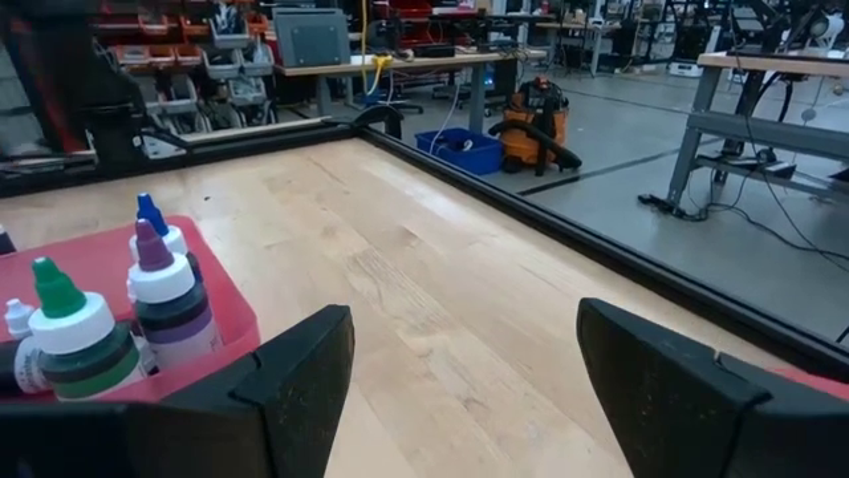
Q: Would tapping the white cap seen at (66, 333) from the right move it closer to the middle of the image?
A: no
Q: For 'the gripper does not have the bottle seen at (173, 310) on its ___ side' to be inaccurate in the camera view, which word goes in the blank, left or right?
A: left
